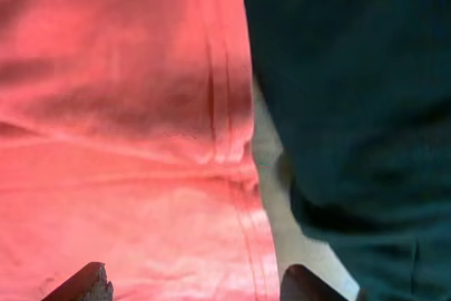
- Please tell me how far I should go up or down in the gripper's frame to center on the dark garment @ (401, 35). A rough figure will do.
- up 6 cm
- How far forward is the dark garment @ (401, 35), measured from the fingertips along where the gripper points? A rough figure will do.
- 5 cm
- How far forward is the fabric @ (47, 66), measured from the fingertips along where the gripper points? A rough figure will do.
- 8 cm
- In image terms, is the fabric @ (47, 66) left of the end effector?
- yep
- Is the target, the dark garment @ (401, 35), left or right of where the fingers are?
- right
